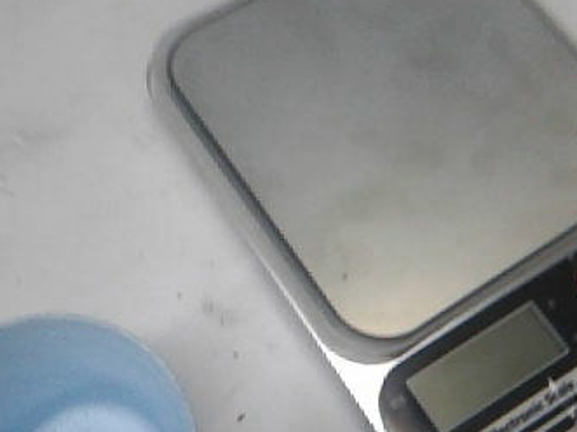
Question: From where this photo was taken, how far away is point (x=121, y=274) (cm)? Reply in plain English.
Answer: Its depth is about 31.2cm.

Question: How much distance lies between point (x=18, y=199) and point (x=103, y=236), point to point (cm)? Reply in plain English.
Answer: My estimate is 3.6cm.

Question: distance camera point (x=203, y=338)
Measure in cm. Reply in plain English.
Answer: I'd estimate 30.4cm.

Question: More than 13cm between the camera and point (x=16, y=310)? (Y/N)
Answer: Y

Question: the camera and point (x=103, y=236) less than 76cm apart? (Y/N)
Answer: Y

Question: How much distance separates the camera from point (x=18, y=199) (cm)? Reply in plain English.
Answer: Looks like 32.2cm.

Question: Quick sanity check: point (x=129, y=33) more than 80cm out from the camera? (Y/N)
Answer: N

